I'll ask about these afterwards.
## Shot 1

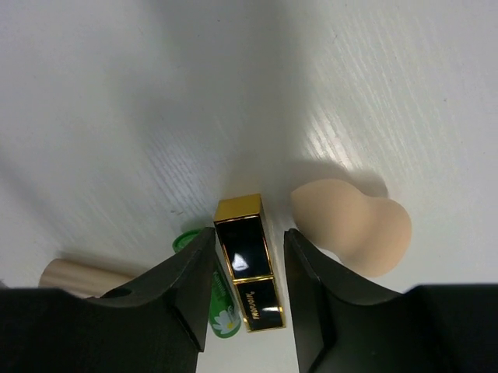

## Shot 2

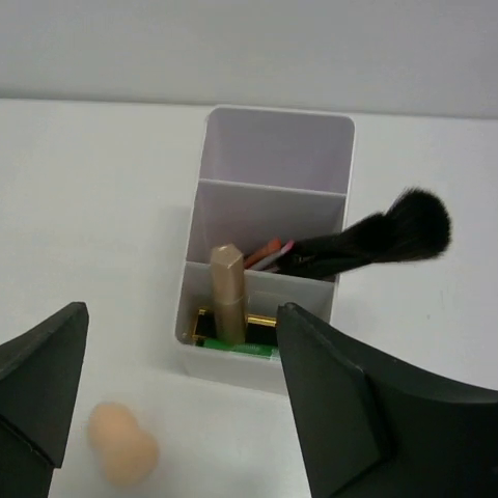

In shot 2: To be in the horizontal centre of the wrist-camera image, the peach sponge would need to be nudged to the right.
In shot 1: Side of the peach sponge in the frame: right.
